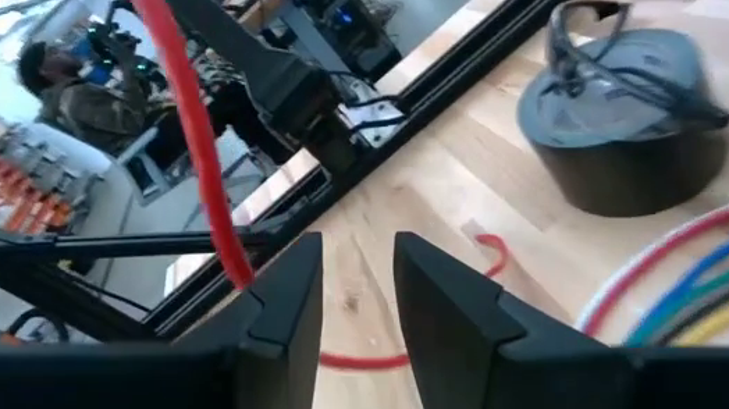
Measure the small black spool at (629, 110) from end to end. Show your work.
Real size ≈ 12.3 cm
Endpoints: (590, 211), (661, 30)
Apparent size = sqrt((661 - 590)^2 + (211 - 30)^2) = 194 px
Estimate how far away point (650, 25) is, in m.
0.396
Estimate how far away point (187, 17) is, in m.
0.482
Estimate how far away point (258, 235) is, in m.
0.551
